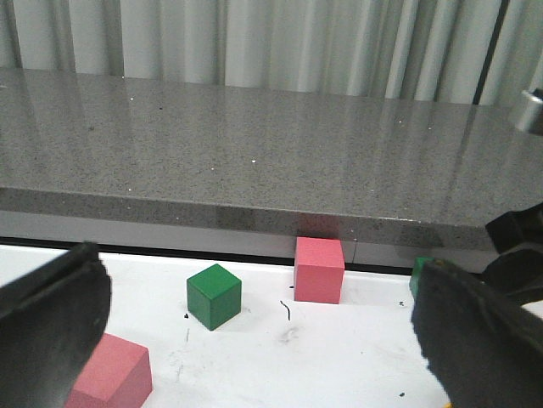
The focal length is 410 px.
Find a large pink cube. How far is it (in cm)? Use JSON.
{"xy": [319, 263], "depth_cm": 51.8}
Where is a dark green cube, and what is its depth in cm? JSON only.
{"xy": [214, 289], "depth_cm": 48.1}
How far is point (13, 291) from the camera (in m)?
0.07
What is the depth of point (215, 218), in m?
0.58
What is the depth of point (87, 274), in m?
0.08
